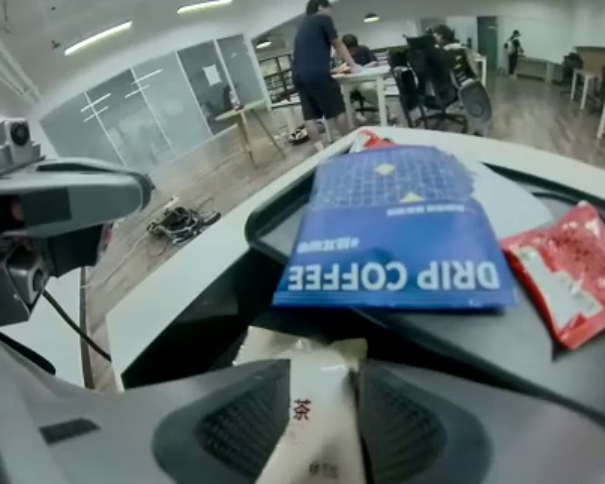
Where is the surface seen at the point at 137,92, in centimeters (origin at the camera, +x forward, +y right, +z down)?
(356.7, -331.4, -294.2)

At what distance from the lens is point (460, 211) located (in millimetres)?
88

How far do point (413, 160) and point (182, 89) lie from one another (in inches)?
227.50

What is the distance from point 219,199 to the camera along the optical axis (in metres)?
2.359

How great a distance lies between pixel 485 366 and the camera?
0.057 meters

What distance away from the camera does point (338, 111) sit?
2026 mm

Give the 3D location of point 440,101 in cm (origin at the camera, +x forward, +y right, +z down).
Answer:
(191.5, 141.2, -149.6)

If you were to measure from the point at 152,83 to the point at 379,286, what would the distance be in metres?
5.752

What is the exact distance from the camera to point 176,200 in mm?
2688

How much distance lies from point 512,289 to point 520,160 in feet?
1.078

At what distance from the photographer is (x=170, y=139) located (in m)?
4.271

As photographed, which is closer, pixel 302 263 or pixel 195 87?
pixel 302 263

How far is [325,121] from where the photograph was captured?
7.047 feet

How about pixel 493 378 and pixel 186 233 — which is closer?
pixel 493 378

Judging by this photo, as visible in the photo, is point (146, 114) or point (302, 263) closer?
point (302, 263)

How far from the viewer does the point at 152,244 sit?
208.6 centimetres

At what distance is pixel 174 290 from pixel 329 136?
2.679 m
